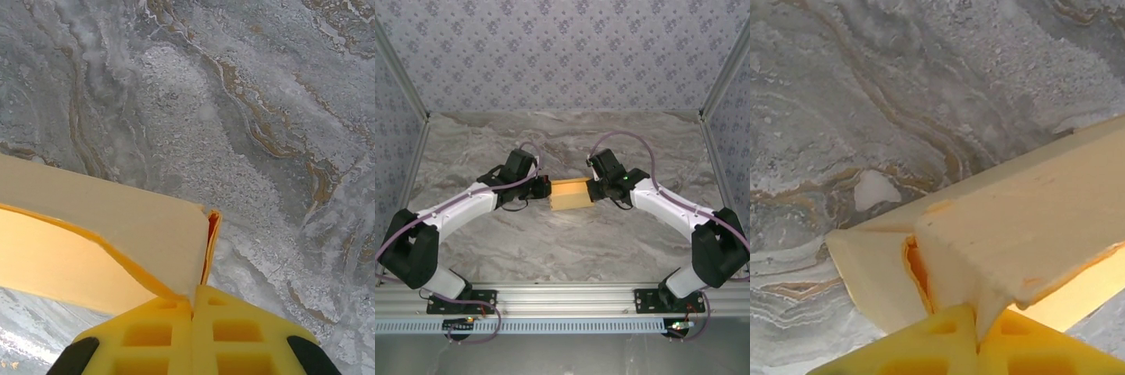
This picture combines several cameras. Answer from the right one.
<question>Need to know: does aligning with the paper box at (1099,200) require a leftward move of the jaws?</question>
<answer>no</answer>
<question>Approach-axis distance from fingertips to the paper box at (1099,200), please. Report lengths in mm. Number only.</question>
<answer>23</answer>
